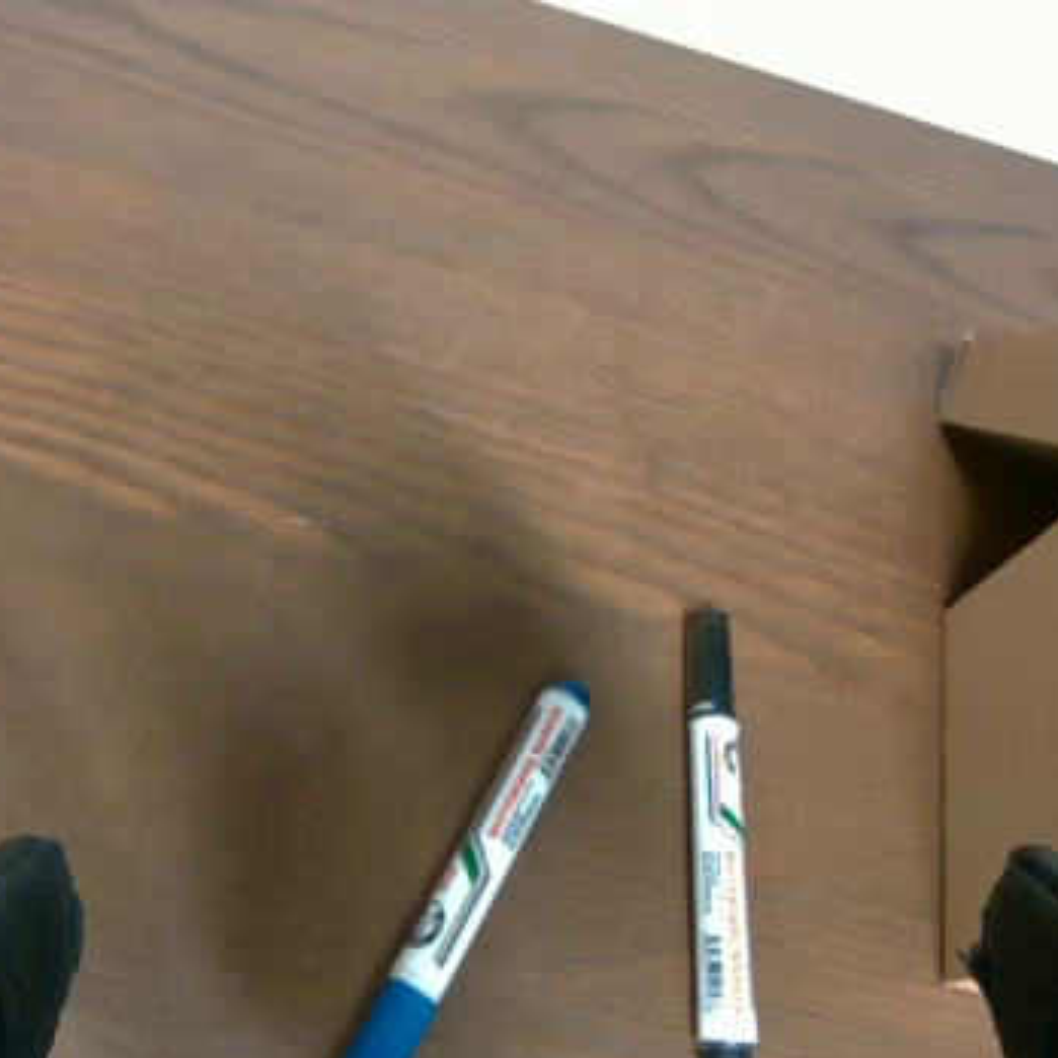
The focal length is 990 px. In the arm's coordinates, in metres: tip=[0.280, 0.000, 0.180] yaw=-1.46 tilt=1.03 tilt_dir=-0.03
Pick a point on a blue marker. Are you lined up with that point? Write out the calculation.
Blue marker: pixel (487, 883)
Where the gripper would land if lowered straight down: (356, 1056)
Offset right in the image ≈ 0.031 m
Offset up in the image ≈ 0.043 m
Image right, in the arm's axes = (cos(yaw), sin(yaw)) = (cos(-1.46), sin(-1.46)) = (0.111, -0.994)
Image up, in the arm's axes = (-sin(yaw), cos(yaw)) = (0.994, 0.111)
Move = offset right * image right + offset up * image up = 0.031 * (0.111, -0.994) + 0.043 * (0.994, 0.111) = (0.046, -0.026) m
New position = tip + move = (0.280, 0.000) + (0.046, -0.026) = (0.326, -0.026) m
Length of the move = sqrt(0.046^2 + (-0.026)^2) = 0.053 m
Lined up (within 0.02 m)? 0.053 >= 0.02, so no
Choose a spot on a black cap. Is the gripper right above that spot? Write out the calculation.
Black cap: pixel (709, 664)
Where the gripper would land if lowered straight down: (356, 1056)
Offset right in the image ≈ 0.102 m
Offset up in the image ≈ 0.116 m
Image right, in the arm's axes = (cos(yaw), sin(yaw)) = (cos(-1.46), sin(-1.46)) = (0.111, -0.994)
Image up, in the arm's axes = (-sin(yaw), cos(yaw)) = (0.994, 0.111)
Move = offset right * image right + offset up * image up = 0.102 * (0.111, -0.994) + 0.116 * (0.994, 0.111) = (0.127, -0.089) m
New position = tip + move = (0.280, 0.000) + (0.127, -0.089) = (0.407, -0.089) m
Length of the move = sqrt(0.127^2 + (-0.089)^2) = 0.155 m
Lined up (within 0.02 m)? 0.155 >= 0.02, so no
